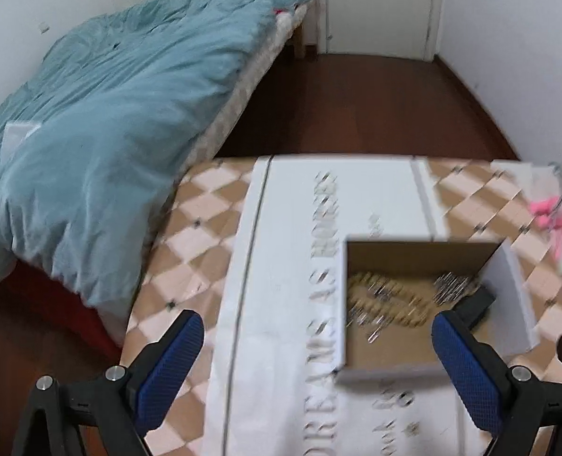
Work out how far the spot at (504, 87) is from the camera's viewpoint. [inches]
Maybe 37.8in.
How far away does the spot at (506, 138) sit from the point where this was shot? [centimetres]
Approximately 101.9cm.
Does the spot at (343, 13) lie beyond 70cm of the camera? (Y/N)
Y
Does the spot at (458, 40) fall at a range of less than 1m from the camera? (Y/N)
N
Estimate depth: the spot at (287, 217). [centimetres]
I'd estimate 37.4cm.
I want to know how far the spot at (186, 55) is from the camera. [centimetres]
53.3cm.
